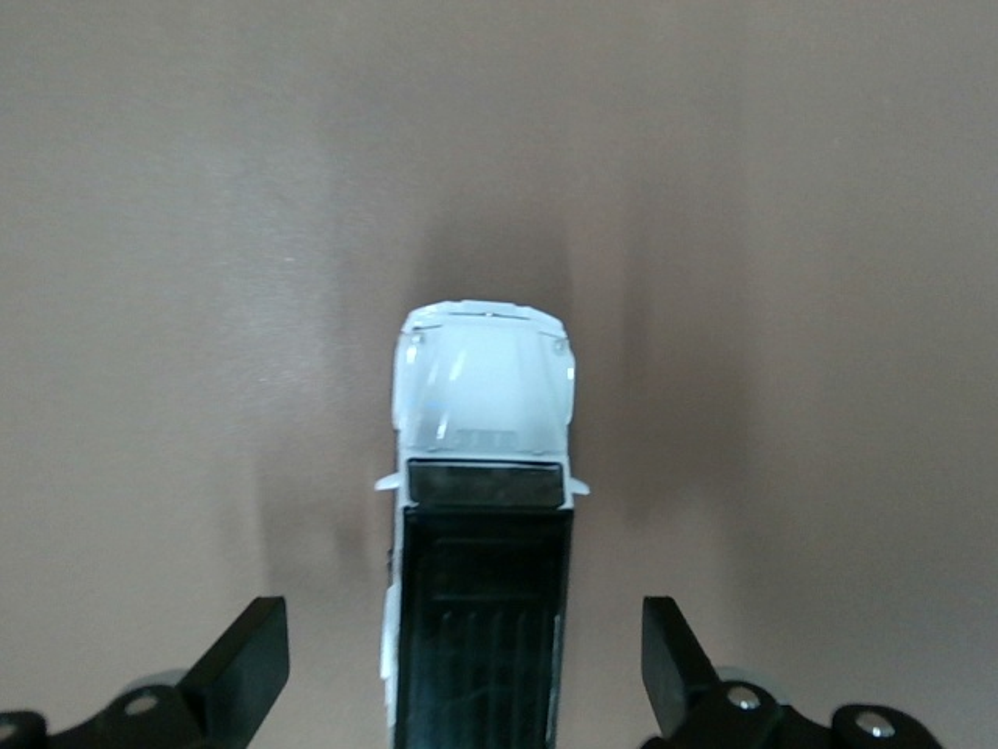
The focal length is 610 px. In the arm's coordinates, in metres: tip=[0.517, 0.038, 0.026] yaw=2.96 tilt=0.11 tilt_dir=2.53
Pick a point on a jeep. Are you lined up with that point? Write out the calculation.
Jeep: pixel (481, 468)
Where the gripper would land: (465, 609)
Offset right in the picture ≈ 0.005 m
Offset up in the picture ≈ 0.040 m
Picture right, in the arm's axes = (cos(yaw), sin(yaw)) = (cos(2.96), sin(2.96)) = (-0.984, 0.181)
Picture up, in the arm's axes = (-sin(yaw), cos(yaw)) = (-0.181, -0.984)
Move = offset right × picture right + offset up × picture up = 0.005 × (-0.984, 0.181) + 0.040 × (-0.181, -0.984) = (-0.012, -0.038) m
New position = tip + move = (0.517, 0.038) + (-0.012, -0.038) = (0.505, 0.000) m
Length of the move = √((-0.012)² + (-0.038)²) = 0.040 m
Lined up (within 0.02 m)? 0.040 ≥ 0.02, so no
